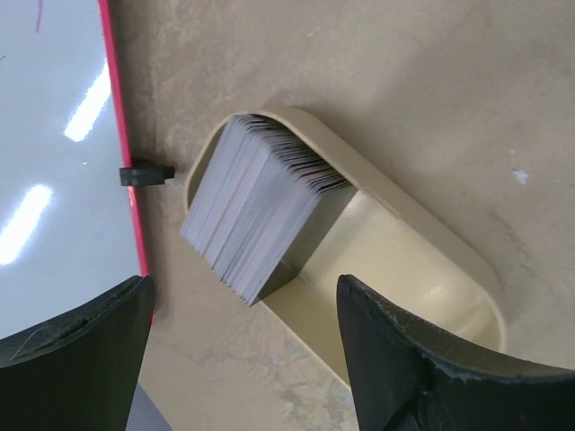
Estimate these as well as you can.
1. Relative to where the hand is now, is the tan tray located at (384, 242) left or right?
right
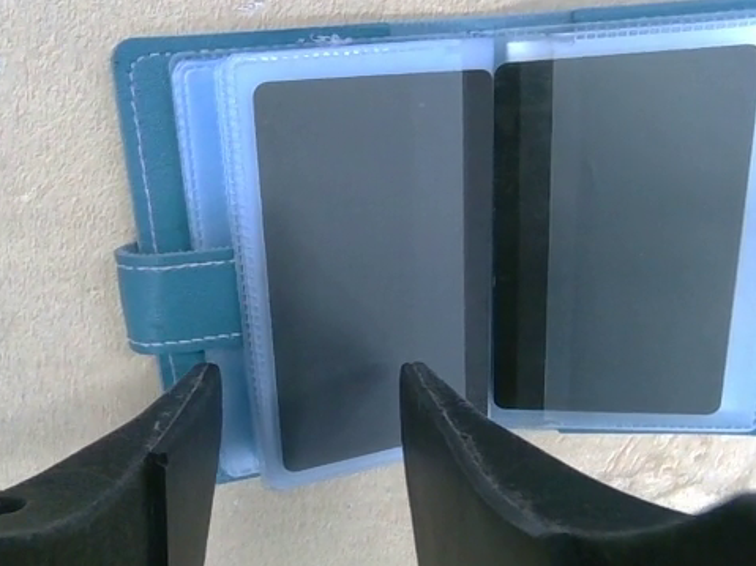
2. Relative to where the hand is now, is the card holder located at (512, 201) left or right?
right
